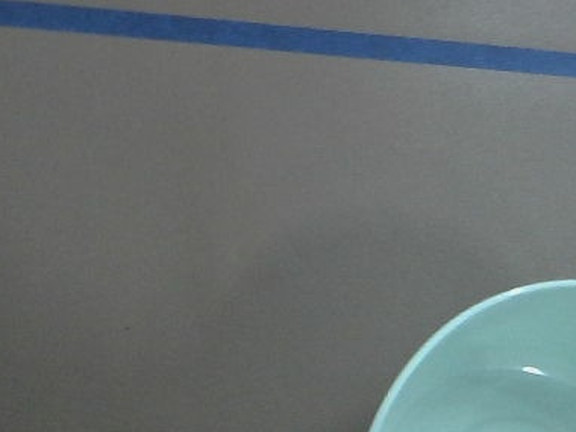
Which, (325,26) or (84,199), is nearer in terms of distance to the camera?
(84,199)

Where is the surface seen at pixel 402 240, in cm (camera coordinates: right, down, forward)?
(4.0, 0.8, 24.5)

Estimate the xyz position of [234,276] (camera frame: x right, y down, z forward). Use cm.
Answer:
(-1.8, 2.0, 23.5)

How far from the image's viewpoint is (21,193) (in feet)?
0.76

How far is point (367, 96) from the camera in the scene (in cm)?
25.6

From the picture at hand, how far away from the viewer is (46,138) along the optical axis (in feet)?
0.78

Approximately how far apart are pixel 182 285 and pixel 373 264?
0.07 metres

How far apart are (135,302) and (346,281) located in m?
0.07

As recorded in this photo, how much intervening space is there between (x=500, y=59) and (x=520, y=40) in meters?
0.01

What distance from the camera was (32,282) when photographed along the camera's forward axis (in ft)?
0.74

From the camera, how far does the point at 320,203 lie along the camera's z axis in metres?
0.24

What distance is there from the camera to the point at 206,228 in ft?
0.78

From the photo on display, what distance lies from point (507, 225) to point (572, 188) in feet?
0.10

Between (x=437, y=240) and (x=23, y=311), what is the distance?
0.454 ft

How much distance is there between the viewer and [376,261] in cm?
24.3

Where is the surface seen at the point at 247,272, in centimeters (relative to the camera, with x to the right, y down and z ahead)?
(-1.3, 1.9, 23.6)

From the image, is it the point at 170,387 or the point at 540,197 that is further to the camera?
the point at 540,197

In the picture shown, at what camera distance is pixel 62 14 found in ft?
0.82

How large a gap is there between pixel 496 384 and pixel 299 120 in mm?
110

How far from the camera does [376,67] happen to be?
10.22 inches

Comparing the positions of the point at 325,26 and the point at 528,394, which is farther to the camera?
the point at 325,26
